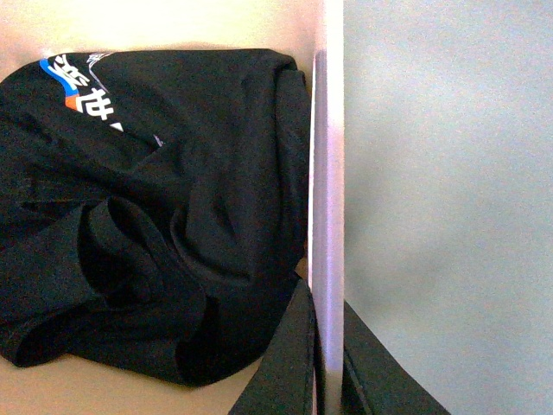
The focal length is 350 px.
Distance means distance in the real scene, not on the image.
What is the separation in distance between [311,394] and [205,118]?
218 millimetres

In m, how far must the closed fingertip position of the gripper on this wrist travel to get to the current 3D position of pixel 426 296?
0.24

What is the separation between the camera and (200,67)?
0.25m

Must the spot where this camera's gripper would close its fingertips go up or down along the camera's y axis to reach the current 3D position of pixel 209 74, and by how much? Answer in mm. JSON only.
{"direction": "up", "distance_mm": 120}

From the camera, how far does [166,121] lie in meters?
0.27

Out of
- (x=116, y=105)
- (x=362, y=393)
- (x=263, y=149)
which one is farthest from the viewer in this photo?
(x=116, y=105)

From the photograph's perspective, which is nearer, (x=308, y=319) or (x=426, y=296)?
(x=308, y=319)

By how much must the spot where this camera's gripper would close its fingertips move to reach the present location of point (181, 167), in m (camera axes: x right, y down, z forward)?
(-0.081, -0.057, 0.164)

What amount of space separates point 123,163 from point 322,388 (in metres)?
0.25

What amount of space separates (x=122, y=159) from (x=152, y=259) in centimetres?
8.8

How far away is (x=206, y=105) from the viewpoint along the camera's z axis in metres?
0.25

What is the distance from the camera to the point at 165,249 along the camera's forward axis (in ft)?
0.83

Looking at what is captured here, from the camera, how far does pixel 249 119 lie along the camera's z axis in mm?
225

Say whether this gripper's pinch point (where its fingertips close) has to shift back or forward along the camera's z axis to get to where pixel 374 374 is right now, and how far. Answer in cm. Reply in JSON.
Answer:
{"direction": "back", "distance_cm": 3.5}

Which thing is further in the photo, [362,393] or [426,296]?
[426,296]

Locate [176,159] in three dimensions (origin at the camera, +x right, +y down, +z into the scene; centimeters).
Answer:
(-7.8, -4.0, 26.6)

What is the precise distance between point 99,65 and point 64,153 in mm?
79

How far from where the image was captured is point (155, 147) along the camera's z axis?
280 millimetres

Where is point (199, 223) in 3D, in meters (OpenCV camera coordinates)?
(-0.054, 0.008, 0.241)

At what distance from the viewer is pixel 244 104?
9.29 inches

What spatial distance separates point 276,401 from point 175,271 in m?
0.21

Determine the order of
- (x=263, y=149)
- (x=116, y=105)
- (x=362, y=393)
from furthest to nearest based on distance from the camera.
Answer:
(x=116, y=105), (x=263, y=149), (x=362, y=393)

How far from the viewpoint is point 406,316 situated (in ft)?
0.99

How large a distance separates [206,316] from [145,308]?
0.169ft

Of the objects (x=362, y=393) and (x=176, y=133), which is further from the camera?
(x=176, y=133)

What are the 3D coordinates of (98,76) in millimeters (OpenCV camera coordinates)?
(-145, -110, 276)

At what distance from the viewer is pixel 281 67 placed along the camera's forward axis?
0.726 ft
